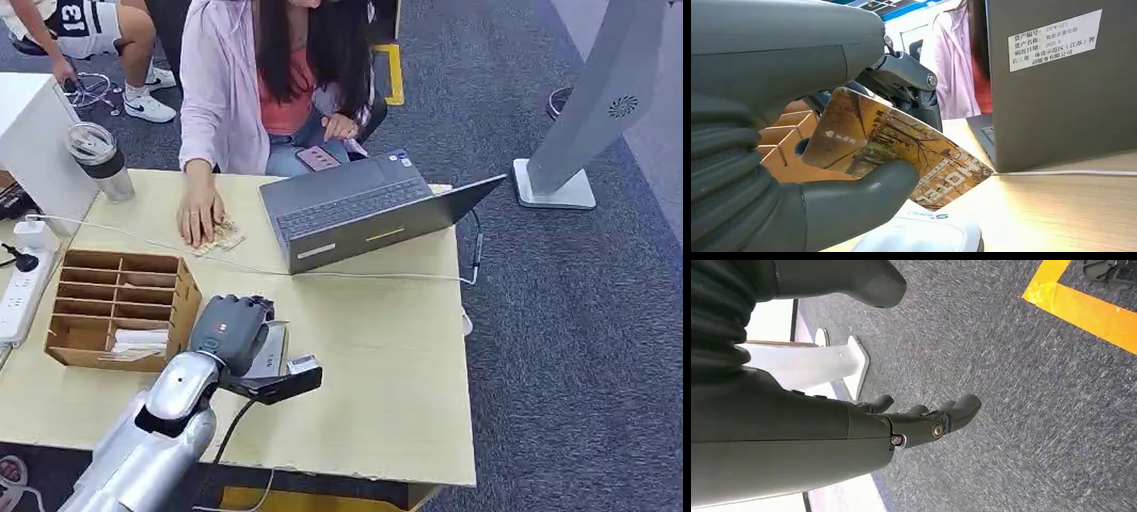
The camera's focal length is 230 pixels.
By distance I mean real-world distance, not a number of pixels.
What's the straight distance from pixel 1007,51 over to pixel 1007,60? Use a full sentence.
The straight-line distance between pixel 1007,51 and pixel 1007,60 is 8 mm.
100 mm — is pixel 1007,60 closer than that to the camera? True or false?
false
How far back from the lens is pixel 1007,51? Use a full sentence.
The distance from the camera to pixel 1007,51 is 210 mm.
